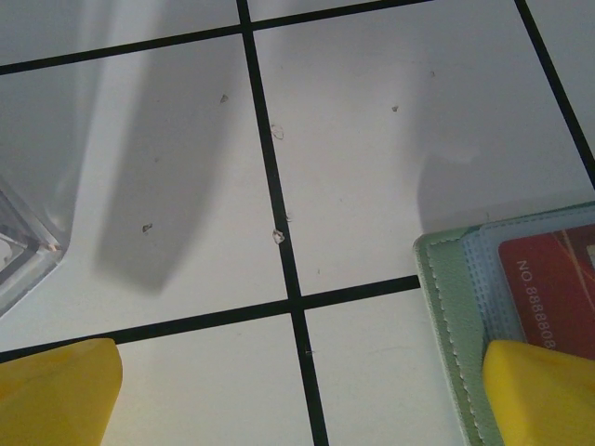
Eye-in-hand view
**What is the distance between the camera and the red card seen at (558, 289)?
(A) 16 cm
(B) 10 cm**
(B)

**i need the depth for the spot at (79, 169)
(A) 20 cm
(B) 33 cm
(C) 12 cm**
(C)

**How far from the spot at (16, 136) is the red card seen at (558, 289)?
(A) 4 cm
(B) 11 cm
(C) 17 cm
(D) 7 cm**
(C)

